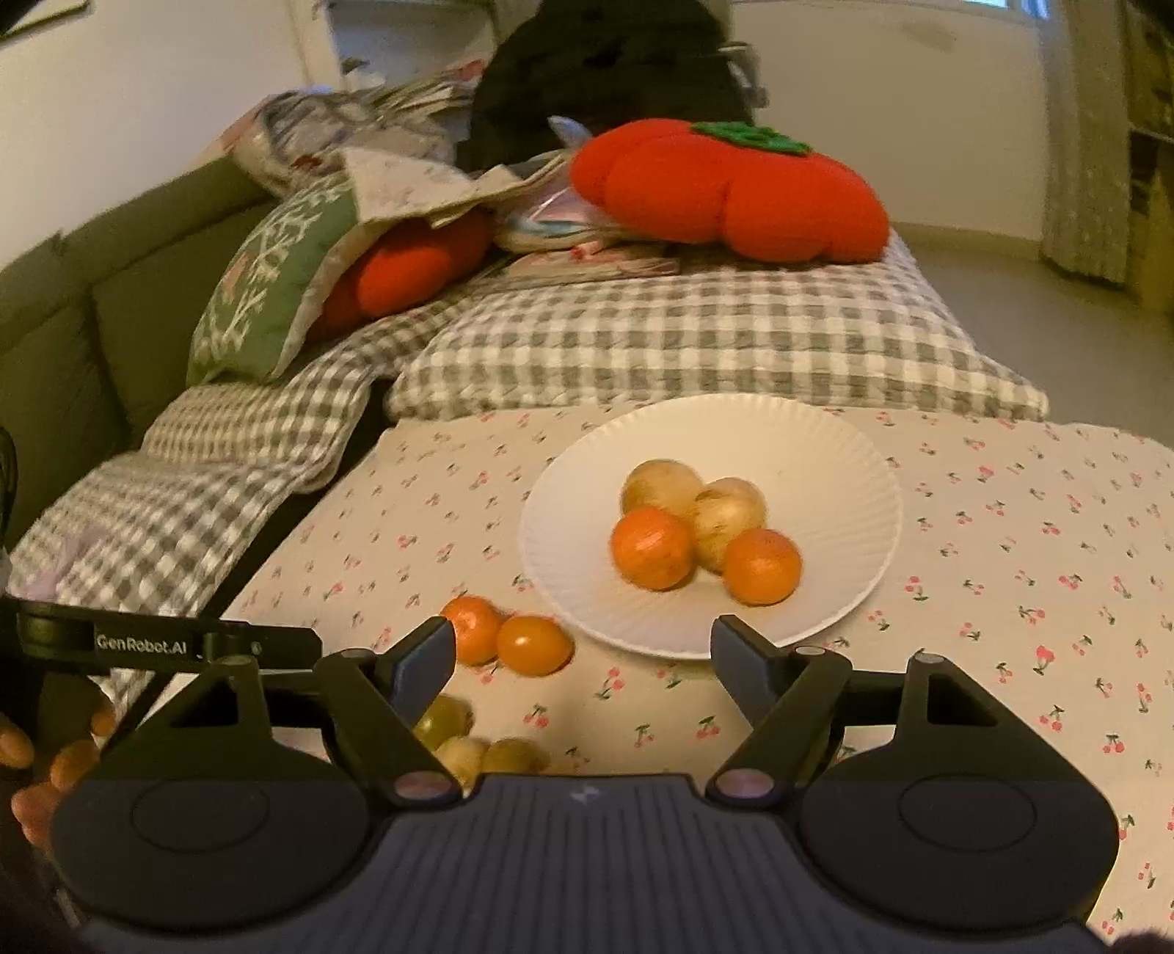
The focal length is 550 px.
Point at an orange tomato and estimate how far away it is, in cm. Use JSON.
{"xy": [532, 643], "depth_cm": 26.3}
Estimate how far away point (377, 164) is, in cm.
56.6
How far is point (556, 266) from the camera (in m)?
0.575
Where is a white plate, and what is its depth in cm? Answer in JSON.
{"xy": [833, 494], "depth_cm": 28.6}
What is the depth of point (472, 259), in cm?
68.3
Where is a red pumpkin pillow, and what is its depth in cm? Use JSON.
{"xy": [743, 187], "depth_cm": 43.0}
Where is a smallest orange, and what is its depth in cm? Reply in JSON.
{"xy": [475, 617], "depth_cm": 27.8}
